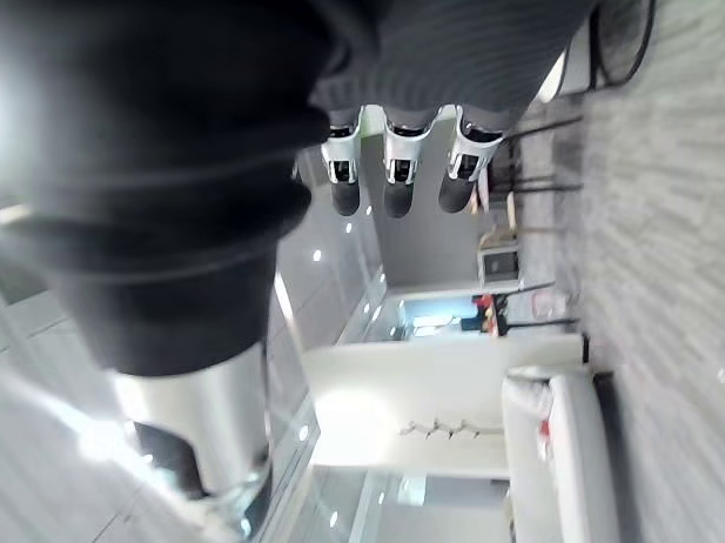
Of the two, the point at (x=226, y=359) and the point at (x=246, y=517), which one is farther back? -> The point at (x=246, y=517)
does the point at (x=463, y=59) exceed 100 millimeters in distance from the camera
Answer yes or no. -> No
Estimate how far from the lens the point at (x=398, y=186) is. (Unit: millimeters) Roughly is fine. -> 172 millimeters
